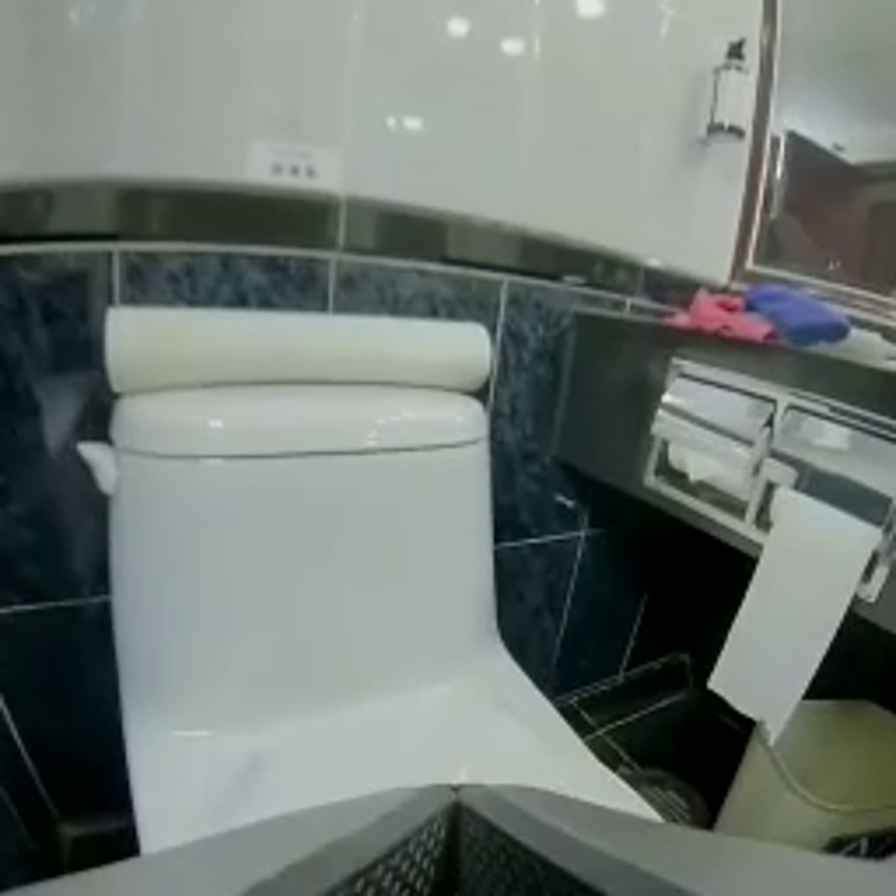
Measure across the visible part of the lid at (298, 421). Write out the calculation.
Physical size ≈ 33.8 cm
Edge pixels: (113, 421), (484, 421)
Size in the image = 484 − 113 = 371 px
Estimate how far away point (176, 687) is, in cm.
45.3
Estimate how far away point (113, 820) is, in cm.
70.2
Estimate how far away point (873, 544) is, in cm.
39.6
